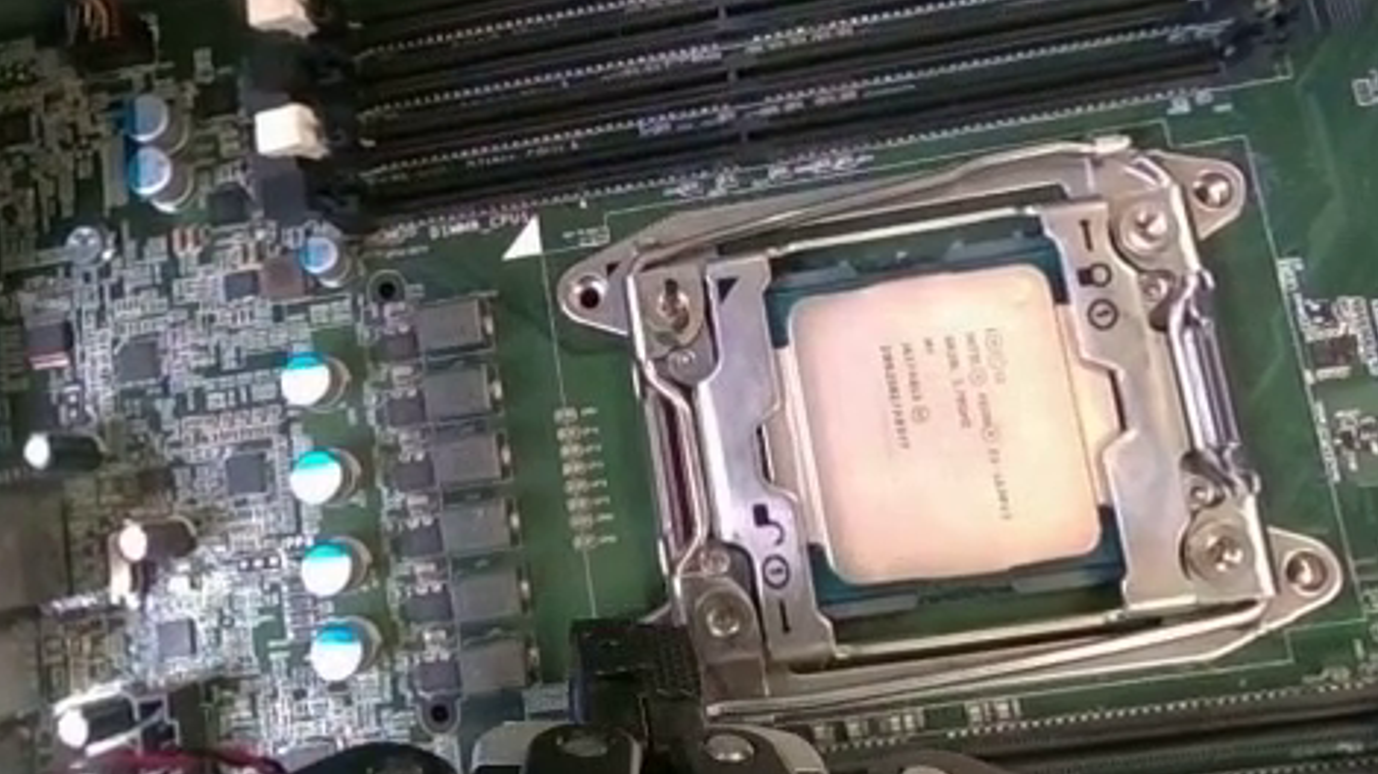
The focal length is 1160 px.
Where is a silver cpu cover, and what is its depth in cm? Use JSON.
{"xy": [966, 414], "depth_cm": 16.4}
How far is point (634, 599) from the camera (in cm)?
17.3
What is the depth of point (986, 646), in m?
0.16
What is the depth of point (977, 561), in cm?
16.1
